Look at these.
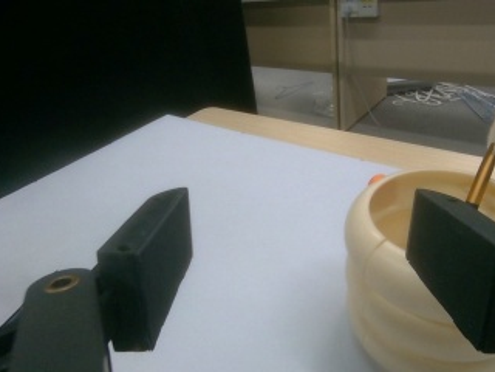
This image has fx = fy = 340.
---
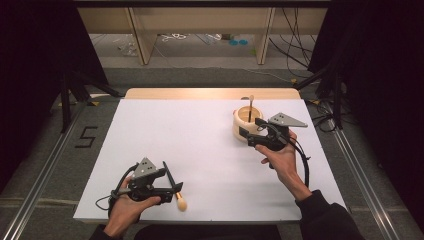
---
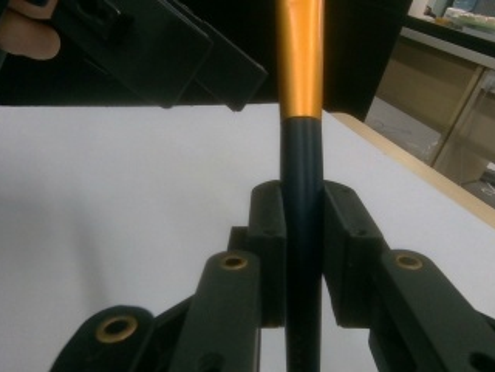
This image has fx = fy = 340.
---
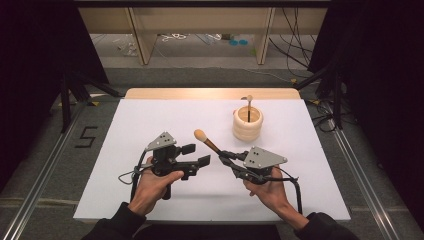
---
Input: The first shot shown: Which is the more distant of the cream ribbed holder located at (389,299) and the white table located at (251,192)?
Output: The white table
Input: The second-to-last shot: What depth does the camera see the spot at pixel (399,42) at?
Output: 1718 mm
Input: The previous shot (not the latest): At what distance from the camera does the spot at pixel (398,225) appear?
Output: 362 mm
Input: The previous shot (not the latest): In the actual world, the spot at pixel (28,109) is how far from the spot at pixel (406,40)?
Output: 1793 mm
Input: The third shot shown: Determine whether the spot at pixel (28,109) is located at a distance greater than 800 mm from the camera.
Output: No
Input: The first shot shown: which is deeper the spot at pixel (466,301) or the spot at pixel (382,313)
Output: The spot at pixel (382,313)
